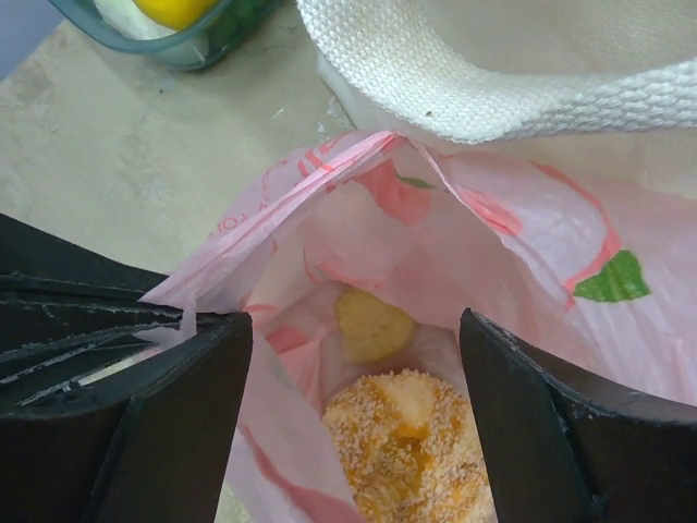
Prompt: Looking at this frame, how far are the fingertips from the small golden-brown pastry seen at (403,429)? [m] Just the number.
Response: 0.143

